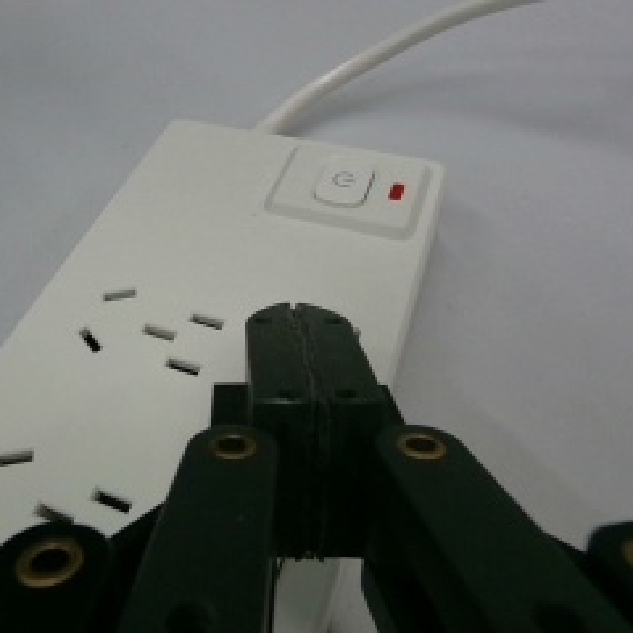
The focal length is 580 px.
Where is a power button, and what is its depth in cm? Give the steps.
Position in the image: (344, 180)
Endpoints: (320, 173), (367, 189)
Span in pixels = √((367 − 320)² + (189 − 173)²) = 50 px
True span ≈ 1.3 cm
Distance = focal length × true span ÷ span in pixels = 580 × 1.3 ÷ 50 = 15.1 cm
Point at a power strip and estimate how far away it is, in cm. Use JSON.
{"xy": [254, 220], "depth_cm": 14.7}
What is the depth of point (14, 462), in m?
0.114
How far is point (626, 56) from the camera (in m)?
0.217
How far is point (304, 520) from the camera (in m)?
0.078
